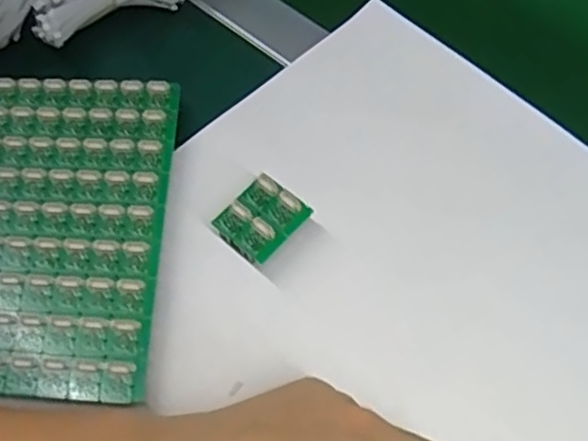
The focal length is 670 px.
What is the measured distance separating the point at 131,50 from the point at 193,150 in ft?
0.329

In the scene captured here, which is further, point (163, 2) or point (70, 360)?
point (163, 2)

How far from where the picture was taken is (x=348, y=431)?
263 millimetres

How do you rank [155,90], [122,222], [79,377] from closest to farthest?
[79,377] → [122,222] → [155,90]

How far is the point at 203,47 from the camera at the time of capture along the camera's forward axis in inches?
17.62

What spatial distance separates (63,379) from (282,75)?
226 millimetres

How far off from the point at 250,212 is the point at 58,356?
0.404ft

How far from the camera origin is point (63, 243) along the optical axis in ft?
1.134

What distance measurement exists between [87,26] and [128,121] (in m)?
0.091

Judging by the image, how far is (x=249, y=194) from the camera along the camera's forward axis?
1.197 feet

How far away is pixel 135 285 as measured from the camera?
33.7 cm

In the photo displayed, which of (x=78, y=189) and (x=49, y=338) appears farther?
(x=78, y=189)

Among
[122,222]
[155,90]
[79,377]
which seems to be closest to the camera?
[79,377]

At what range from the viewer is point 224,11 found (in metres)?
0.458

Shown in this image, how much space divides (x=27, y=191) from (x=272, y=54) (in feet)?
0.594

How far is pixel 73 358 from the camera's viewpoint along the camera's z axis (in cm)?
31.9

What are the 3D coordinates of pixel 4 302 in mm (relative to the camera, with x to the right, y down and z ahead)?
(-149, 43, 330)

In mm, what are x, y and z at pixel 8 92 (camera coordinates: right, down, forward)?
(-173, -78, 386)

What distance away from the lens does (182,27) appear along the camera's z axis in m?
0.448

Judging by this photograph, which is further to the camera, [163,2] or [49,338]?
[163,2]

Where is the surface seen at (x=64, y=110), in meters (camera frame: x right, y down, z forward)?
(-0.137, -0.066, 0.385)

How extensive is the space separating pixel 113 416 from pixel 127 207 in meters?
0.119

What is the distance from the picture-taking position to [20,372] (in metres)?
0.314
